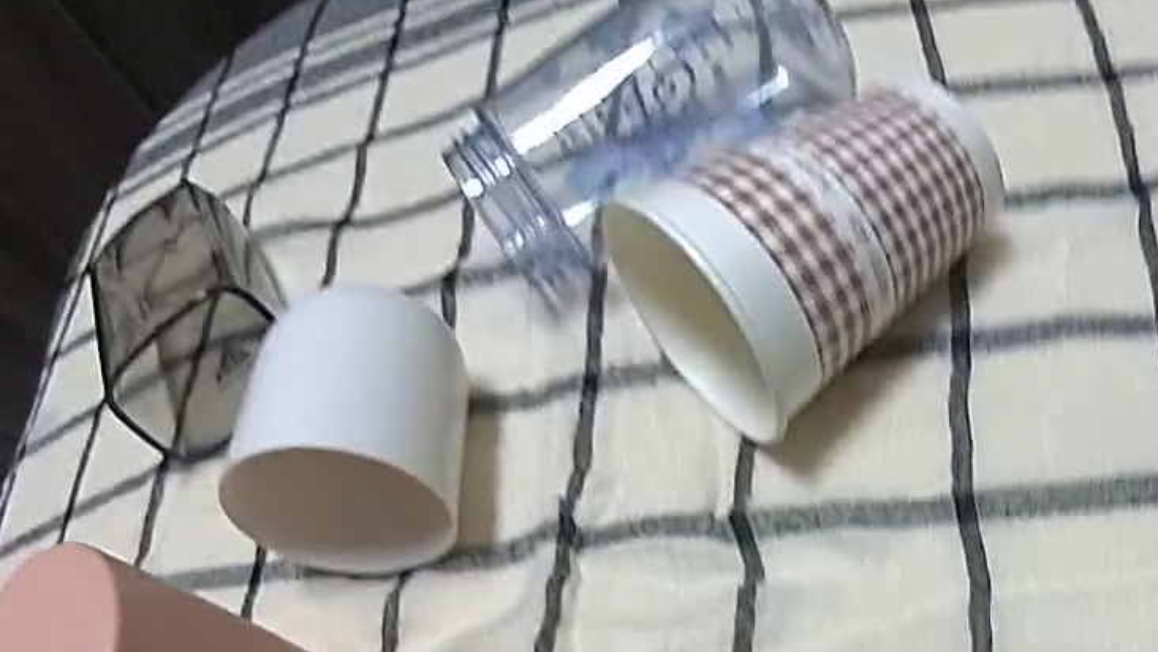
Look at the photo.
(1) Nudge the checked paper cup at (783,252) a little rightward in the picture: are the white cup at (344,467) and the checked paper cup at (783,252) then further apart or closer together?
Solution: further apart
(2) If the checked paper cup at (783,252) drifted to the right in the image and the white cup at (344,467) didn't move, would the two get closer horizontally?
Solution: no
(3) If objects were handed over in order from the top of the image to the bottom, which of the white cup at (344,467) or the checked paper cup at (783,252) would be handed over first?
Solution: the checked paper cup
